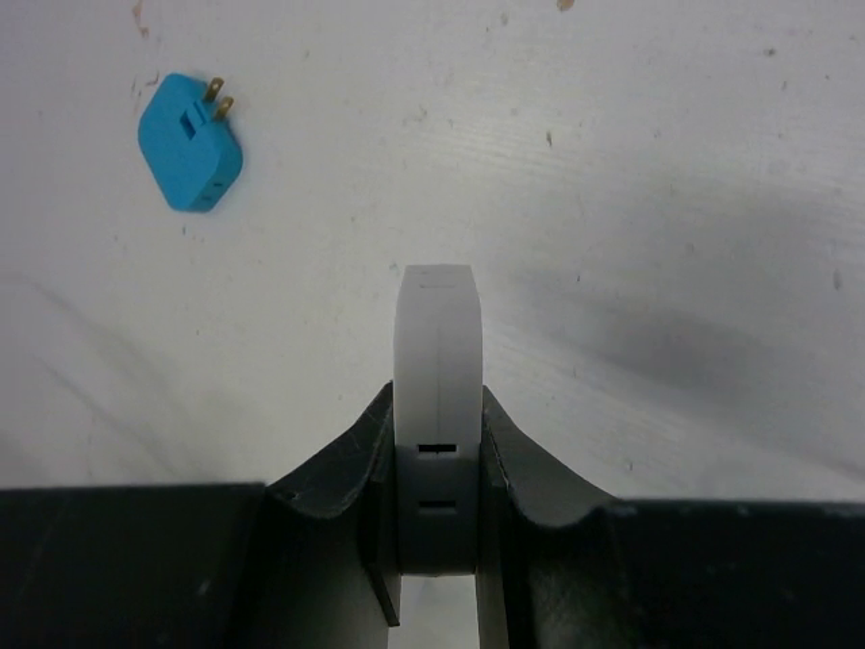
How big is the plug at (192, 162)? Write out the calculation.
Actual size: about 7.2 cm
Endpoints: (178, 74), (200, 211)
Apparent size = sqrt((200 - 178)^2 + (211 - 74)^2) = 139 px
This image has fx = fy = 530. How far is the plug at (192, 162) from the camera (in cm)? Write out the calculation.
Distance = focal length * actual size / apparent size = 530 * 7.2 / 139 = 27.5 cm
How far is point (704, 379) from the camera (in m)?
0.19
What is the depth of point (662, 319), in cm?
19.1
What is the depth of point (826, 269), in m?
0.16
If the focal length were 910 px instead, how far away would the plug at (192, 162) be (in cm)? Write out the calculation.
Distance = focal length * actual size / apparent size = 910 * 7.2 / 139 = 47.1 cm
